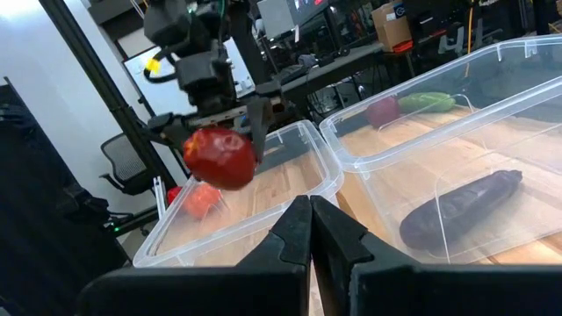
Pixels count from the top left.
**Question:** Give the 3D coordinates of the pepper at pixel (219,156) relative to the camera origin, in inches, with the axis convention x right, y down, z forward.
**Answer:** -3.0, -0.1, 12.8

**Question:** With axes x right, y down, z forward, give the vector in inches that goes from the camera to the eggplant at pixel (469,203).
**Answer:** 5.9, 1.4, 9.2

